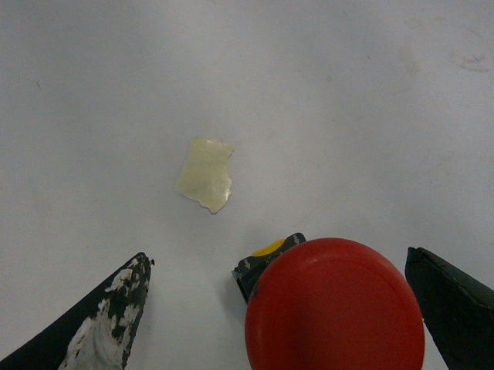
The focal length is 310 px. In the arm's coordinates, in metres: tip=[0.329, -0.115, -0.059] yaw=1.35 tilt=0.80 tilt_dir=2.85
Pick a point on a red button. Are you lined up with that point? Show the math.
Red button: at (336, 307)
Spot straight below the gripper: (281, 260)
Gap right in the image ≈ 0.006 m
Gap up in the image ≈ -0.012 m
Image right, in the arm's axes = (cos(yaw), sin(yaw)) = (cos(1.35), sin(1.35)) = (0.219, 0.976)
Image up, in the arm's axes = (-sin(yaw), cos(yaw)) = (-0.976, 0.219)
Move = gap right × image right + gap up × image up = 0.006 × (0.219, 0.976) + (-0.012) × (-0.976, 0.219) = (0.013, 0.003) m
New position = tip + move = (0.329, -0.115) + (0.013, 0.003) = (0.342, -0.112) m
Distance to move = √(0.013² + 0.003²) = 0.013 m
Lined up (within 0.02 m)? 0.013 < 0.02, so yes
